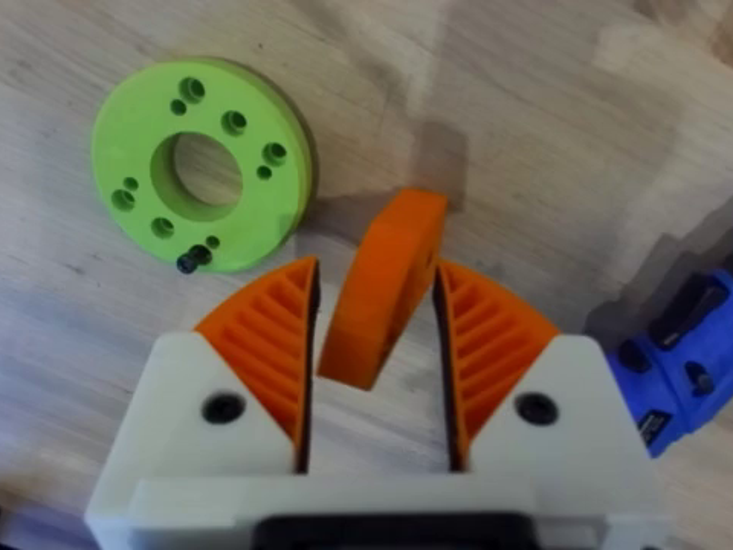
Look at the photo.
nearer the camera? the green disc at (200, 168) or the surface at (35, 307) green disc at (200, 168)
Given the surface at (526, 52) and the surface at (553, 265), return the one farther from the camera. surface at (553, 265)
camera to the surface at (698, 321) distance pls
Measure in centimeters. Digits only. 23.5
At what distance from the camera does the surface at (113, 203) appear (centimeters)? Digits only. 24.1
